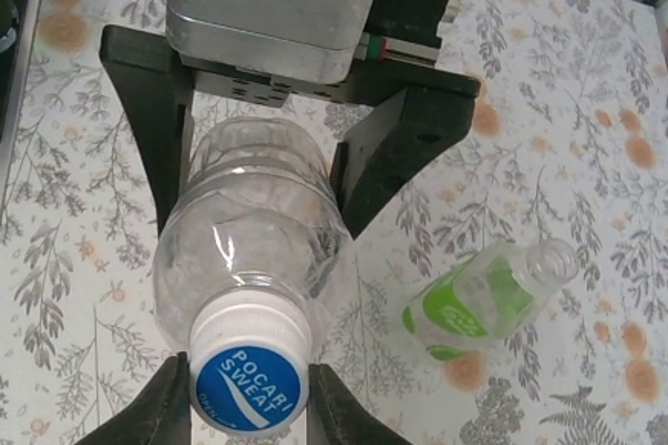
For a person standing opposite the camera and facing it, which side of the green-tinted bottle at 475,301 is the white bottle cap at 247,375 on from their point of view, left or right?
A. right
B. left
=> A.
When painting this scene from back to front, would the white bottle cap at 247,375 be painted before the green-tinted bottle at 475,301?
A. yes
B. no
=> B.
Counting items across the picture from one side, which side, right or left, should you count from for the green-tinted bottle at 475,301 to be counted after the white bottle cap at 247,375?
A. left
B. right
=> A.
Rebuilding this photo as paper cutout layers, should the green-tinted bottle at 475,301 be placed behind the white bottle cap at 247,375?
A. no
B. yes
=> B.
